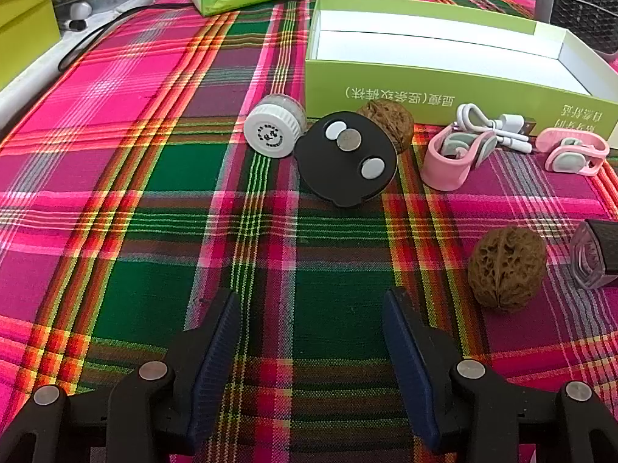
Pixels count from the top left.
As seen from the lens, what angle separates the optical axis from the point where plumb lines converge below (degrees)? 40 deg.
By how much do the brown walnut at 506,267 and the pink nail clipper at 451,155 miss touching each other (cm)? 4.2 cm.
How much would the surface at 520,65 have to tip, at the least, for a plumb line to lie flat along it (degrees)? 88 deg.
